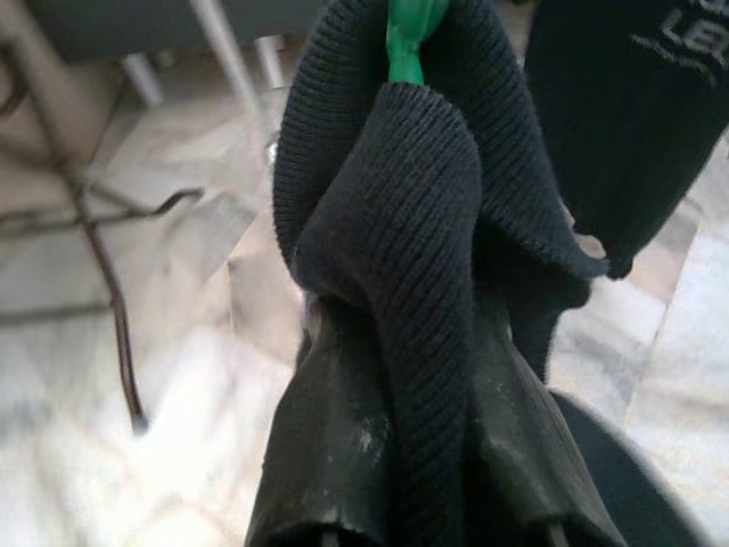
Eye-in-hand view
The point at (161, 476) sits 77.2 cm from the camera.
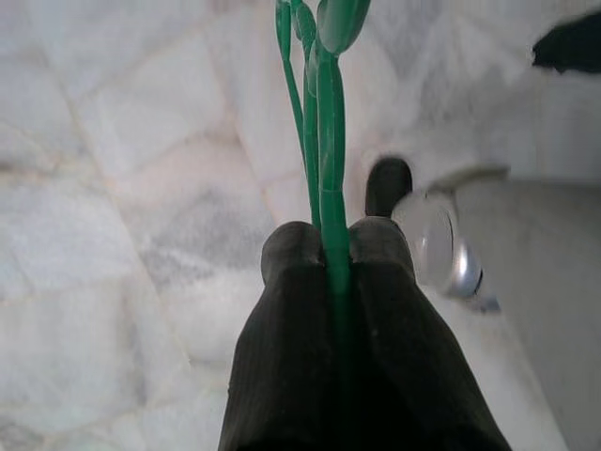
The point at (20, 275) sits 67.4 cm from the camera.
